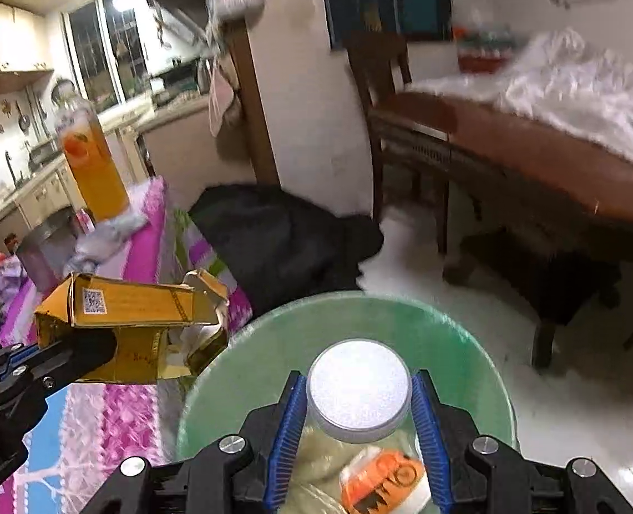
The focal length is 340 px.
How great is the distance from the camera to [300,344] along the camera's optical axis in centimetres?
30.0

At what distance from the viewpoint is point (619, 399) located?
2.187ft

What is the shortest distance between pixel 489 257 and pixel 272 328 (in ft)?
3.285

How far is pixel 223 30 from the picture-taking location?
116.5cm

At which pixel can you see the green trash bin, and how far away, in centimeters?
(227, 385), 26.5 centimeters

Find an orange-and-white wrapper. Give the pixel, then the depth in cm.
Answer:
(388, 492), 25.4 cm

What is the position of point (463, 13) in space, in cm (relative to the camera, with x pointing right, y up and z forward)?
(72.9, 136.6, 138.3)

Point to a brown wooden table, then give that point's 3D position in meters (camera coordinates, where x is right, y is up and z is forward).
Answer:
[582,176], at (0.374, 0.130, 0.370)

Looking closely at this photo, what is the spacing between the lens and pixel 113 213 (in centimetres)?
59.7

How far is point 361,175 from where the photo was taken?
5.614 feet

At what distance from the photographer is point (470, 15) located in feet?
4.219

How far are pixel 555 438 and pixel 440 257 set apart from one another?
2.934ft

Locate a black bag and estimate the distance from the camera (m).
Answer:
(277, 240), 1.347 m

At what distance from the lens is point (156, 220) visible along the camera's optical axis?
1.740 feet

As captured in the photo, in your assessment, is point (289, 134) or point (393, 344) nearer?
point (393, 344)

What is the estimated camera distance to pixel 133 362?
0.455 ft

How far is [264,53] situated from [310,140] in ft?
1.537

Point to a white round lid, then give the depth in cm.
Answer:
(359,397), 10.6 cm

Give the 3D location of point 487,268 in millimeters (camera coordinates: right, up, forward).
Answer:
(568, -28, 1040)

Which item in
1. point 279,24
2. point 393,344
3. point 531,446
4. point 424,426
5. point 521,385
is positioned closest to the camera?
point 424,426

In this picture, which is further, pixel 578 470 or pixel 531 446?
pixel 531 446

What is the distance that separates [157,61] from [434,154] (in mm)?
3334
